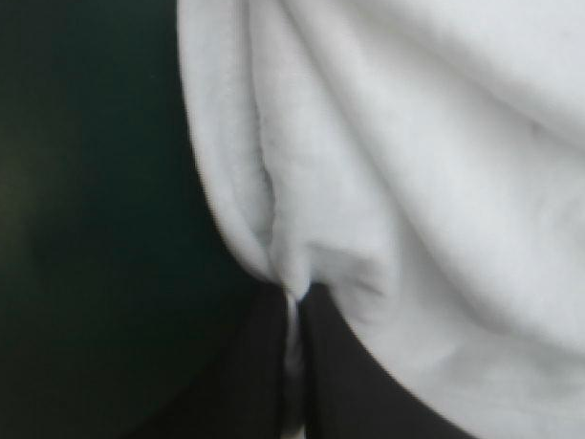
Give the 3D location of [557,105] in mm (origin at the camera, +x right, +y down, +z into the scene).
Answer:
(60, -26, 106)

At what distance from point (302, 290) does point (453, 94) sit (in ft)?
0.188

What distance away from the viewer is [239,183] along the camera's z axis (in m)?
0.110

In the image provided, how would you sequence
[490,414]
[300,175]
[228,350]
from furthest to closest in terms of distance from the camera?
[490,414], [300,175], [228,350]

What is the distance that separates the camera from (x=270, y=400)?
0.071 m

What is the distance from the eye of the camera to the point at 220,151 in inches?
4.18

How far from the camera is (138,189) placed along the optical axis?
109 millimetres

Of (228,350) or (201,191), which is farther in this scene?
(201,191)

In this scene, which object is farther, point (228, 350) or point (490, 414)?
point (490, 414)

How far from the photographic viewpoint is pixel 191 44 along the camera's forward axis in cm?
9.6

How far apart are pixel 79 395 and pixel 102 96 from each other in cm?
8.1

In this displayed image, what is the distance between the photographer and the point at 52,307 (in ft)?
0.388

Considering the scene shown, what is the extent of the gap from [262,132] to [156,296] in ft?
0.163

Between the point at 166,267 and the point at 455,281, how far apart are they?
0.238ft

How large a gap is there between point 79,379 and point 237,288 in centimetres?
4.8

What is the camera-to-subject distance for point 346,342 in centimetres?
8.9

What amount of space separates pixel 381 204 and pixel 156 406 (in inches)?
3.28

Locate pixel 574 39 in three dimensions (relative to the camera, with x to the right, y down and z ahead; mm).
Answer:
(62, -40, 103)

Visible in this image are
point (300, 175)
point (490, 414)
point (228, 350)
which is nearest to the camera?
point (228, 350)

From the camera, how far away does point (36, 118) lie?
10.0 centimetres

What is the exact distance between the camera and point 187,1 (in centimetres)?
9.2

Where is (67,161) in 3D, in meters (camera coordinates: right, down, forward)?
(-0.050, -0.013, 0.104)
